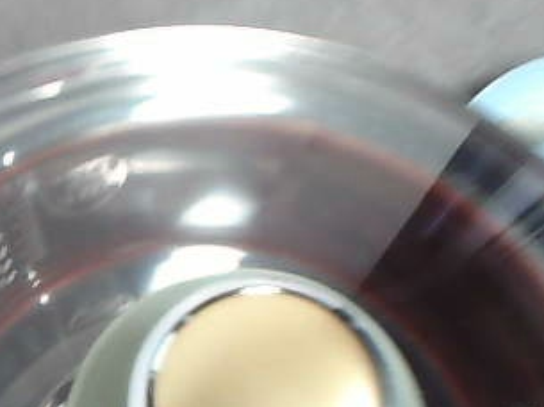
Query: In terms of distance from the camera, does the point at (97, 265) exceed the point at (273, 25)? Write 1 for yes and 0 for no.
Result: 0
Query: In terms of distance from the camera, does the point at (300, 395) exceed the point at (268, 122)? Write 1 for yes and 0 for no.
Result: 0
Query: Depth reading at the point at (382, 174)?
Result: ~25.6 centimeters
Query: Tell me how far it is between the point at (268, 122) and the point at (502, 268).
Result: ~8.4 centimeters
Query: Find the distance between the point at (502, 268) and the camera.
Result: ~24.5 centimeters
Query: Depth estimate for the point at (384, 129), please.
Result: ~25.2 centimeters
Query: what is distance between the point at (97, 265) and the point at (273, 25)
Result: ~20.9 centimeters
